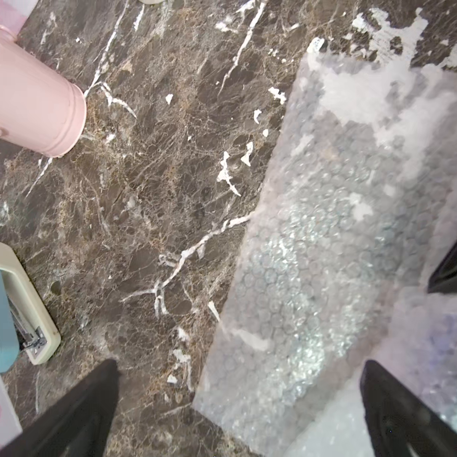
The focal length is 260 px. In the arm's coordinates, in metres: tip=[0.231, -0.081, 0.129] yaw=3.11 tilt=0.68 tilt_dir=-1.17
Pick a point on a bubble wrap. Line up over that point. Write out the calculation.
Bubble wrap: at (392, 140)
Spot straight below the gripper: (286, 314)
Gap right in the image ≈ 0.086 m
Gap up in the image ≈ 0.126 m
Image right, in the arm's axes = (cos(yaw), sin(yaw)) = (cos(3.11), sin(3.11)) = (-1.000, 0.032)
Image up, in the arm's axes = (-sin(yaw), cos(yaw)) = (-0.032, -1.000)
Move = gap right × image right + gap up × image up = 0.086 × (-1.000, 0.032) + 0.126 × (-0.032, -1.000) = (-0.090, -0.123) m
Target = tip + move = (0.231, -0.081) + (-0.090, -0.123) = (0.141, -0.204) m
Distance to move = √((-0.090)² + (-0.123)²) = 0.152 m
Lined up before the move (within 0.02 m)? 0.152 ≥ 0.02, so no
